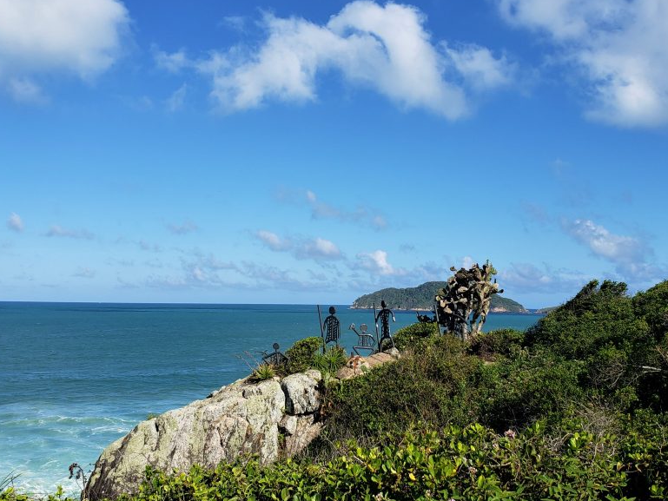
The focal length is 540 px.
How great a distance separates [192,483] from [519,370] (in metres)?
12.4

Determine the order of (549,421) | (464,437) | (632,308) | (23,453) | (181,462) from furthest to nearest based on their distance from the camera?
(23,453) → (632,308) → (181,462) → (549,421) → (464,437)

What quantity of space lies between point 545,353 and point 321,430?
7721mm

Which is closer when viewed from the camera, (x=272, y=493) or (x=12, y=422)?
(x=272, y=493)

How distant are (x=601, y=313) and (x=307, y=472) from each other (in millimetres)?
18135

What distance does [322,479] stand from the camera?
555 centimetres

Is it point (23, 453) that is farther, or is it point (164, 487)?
point (23, 453)

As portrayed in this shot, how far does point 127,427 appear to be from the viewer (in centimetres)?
2943

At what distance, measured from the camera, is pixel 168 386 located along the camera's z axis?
42282 millimetres

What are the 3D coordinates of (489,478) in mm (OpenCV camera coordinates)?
(1356, 1995, 4556)

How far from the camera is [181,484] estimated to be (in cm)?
574

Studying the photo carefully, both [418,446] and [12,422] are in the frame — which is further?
[12,422]

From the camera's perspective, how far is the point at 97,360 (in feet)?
194

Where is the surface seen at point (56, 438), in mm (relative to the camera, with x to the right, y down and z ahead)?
(-13586, 9256, 27059)

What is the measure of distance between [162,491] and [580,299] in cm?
2456

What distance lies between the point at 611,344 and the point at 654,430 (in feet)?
26.8

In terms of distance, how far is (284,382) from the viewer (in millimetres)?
17534

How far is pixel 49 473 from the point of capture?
2172 centimetres

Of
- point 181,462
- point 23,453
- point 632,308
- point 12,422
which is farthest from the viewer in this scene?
point 12,422

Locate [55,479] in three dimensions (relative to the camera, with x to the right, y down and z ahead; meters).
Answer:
(-10.63, 8.81, 21.04)

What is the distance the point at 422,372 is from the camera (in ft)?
55.5

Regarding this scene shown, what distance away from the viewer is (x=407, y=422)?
48.0 ft

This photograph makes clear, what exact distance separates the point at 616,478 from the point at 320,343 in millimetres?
16344
